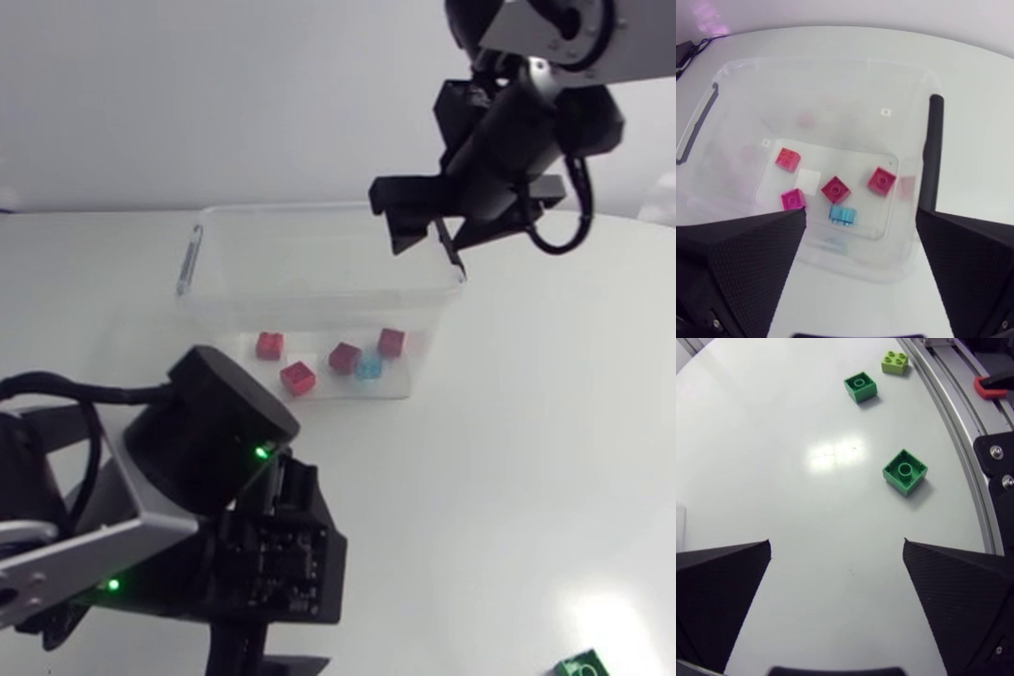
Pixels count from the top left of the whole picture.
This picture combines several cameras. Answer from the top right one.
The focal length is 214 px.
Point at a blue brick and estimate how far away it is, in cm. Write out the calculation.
Pixel: (844, 215)
Edges: (829, 211), (855, 219)
Apparent span = sqrt((855 - 829)^2 + (219 - 211)^2) = 27 px
Real span: about 3.5 cm
Depth = focal length * real span / apparent span = 214 * 3.5 / 27 = 27.7 cm
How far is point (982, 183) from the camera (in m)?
0.31
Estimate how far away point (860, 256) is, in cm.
28.9
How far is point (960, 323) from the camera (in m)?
0.06
